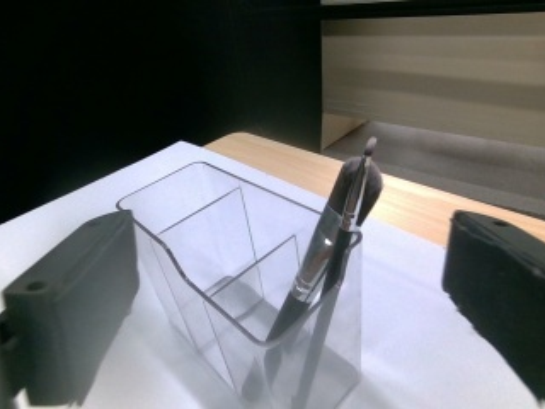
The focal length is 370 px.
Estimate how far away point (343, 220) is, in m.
0.149
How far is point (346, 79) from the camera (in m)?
1.519
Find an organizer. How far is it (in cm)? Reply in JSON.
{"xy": [225, 234], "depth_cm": 21.5}
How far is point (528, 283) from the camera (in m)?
0.065
